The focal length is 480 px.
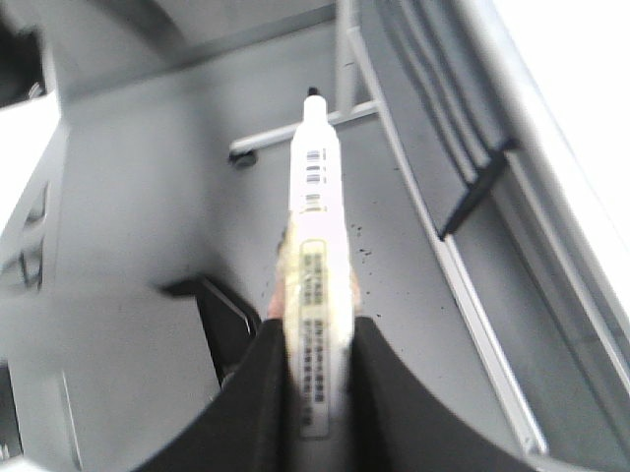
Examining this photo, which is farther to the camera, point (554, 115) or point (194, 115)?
point (194, 115)

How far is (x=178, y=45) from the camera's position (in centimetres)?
122.4

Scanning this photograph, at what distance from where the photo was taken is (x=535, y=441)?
608 millimetres

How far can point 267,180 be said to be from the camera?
1.210m

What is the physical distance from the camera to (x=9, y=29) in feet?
1.484

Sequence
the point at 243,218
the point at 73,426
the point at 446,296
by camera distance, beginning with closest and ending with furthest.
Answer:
the point at 73,426 < the point at 446,296 < the point at 243,218

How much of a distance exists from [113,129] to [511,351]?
1.108 m

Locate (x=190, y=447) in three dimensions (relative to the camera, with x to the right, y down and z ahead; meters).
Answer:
(-0.018, 0.031, 0.067)

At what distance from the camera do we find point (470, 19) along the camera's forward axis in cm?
36.1

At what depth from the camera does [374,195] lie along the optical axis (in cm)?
117.6

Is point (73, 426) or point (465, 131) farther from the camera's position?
point (73, 426)

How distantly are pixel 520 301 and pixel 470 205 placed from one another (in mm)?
600

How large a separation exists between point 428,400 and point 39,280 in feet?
1.904

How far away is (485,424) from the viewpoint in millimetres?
999

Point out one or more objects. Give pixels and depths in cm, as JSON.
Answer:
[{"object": "marker", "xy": [317, 237], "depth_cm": 11.6}]

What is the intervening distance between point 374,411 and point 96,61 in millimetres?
1301

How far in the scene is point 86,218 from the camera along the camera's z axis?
119.8 cm

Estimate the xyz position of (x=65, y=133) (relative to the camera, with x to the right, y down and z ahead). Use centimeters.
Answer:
(-24.3, -8.9, 46.6)
